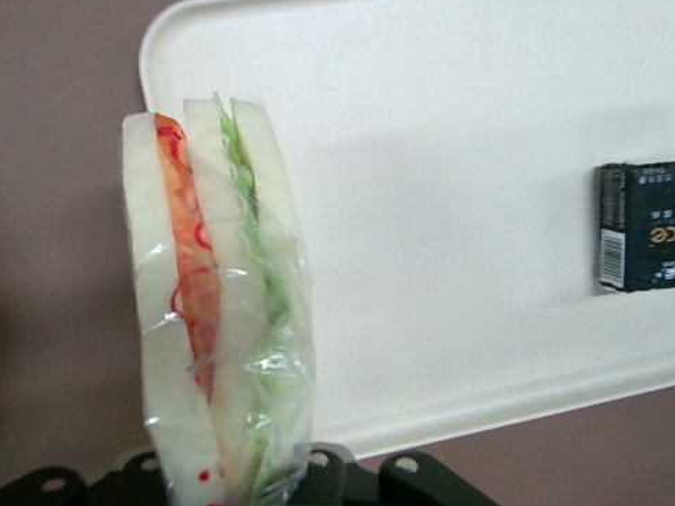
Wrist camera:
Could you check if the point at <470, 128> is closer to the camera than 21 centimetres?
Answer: no
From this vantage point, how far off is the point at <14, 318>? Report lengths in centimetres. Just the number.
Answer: 28.2
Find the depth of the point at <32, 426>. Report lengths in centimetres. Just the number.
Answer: 29.4
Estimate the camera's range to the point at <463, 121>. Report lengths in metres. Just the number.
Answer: 0.301
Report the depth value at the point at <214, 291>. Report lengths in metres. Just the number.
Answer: 0.110
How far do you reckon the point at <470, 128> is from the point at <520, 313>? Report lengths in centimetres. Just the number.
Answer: 11.5
